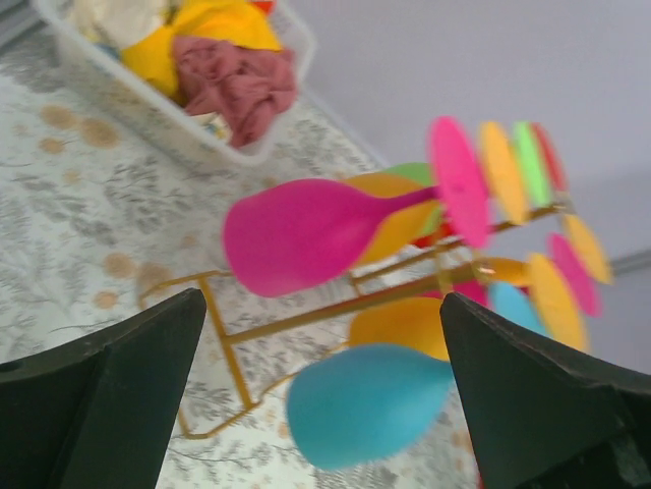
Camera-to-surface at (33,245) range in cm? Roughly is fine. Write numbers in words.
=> thirty-seven centimetres
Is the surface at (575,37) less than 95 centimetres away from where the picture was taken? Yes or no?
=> yes
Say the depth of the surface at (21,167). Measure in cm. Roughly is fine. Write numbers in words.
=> thirty-eight centimetres
